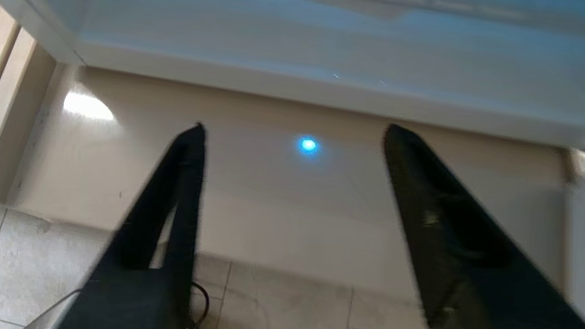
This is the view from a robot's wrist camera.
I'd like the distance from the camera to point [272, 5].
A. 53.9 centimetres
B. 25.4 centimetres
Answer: B
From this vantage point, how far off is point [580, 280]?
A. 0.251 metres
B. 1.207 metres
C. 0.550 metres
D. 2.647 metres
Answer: A
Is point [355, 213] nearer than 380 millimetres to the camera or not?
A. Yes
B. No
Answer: A
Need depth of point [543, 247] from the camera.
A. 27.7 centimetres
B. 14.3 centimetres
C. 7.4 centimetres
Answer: A
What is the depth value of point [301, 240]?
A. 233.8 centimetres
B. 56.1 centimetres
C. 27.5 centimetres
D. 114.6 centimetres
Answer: C
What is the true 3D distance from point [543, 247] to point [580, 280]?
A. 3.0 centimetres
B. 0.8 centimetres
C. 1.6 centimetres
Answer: A
